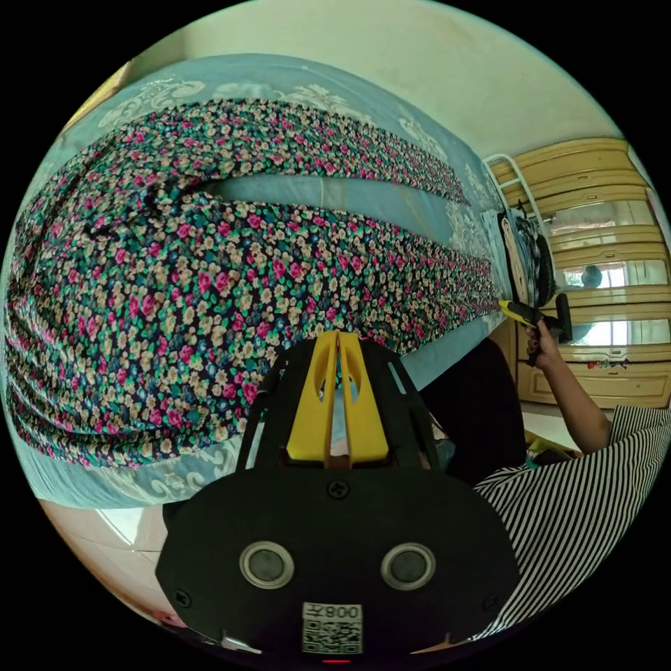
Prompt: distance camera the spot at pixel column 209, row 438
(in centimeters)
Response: about 16.3 cm

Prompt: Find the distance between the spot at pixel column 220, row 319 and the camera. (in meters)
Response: about 0.186 m

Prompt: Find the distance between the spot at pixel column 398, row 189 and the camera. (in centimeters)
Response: about 32.6 cm

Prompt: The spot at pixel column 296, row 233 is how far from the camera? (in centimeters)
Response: about 22.5 cm

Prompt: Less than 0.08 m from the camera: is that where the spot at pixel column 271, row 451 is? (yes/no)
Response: yes

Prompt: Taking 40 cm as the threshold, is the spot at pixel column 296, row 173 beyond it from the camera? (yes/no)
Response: no

